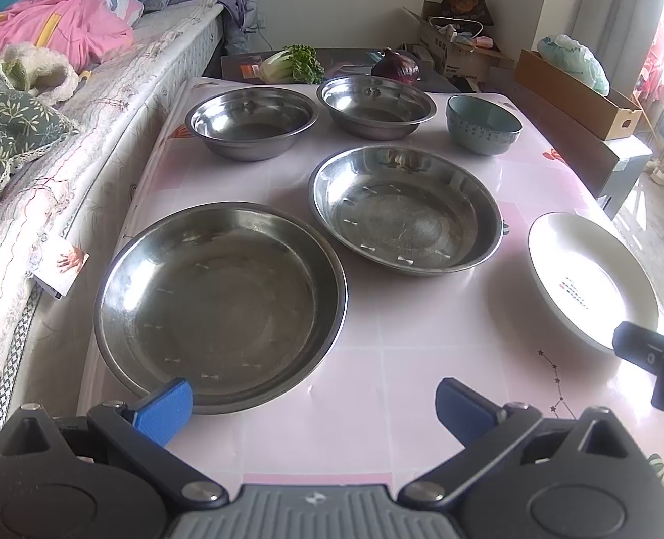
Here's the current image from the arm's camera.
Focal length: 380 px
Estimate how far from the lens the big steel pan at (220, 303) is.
about 30.6 centimetres

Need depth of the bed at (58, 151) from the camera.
about 35.7 centimetres

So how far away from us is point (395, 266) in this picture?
about 31.0 centimetres

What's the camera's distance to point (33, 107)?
about 35.2 centimetres

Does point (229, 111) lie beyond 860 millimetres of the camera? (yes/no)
no

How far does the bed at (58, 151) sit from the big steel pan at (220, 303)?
about 30.4 centimetres

